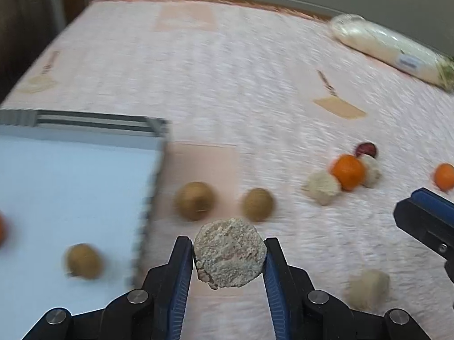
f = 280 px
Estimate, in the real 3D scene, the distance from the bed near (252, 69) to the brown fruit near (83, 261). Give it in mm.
297 millimeters
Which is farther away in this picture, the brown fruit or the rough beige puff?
the brown fruit
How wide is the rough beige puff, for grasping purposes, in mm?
29 millimeters
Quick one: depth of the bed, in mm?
335 millimeters
